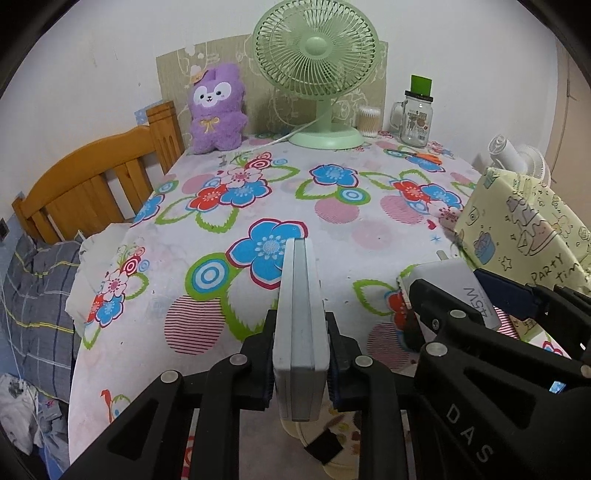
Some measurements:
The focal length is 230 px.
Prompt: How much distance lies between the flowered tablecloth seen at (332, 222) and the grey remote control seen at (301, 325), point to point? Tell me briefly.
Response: About 18.4 centimeters, straight-line.

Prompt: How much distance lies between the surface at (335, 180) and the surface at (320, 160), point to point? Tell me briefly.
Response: About 8.3 centimeters, straight-line.

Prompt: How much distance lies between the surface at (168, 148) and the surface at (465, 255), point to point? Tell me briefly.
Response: About 64.8 centimeters, straight-line.

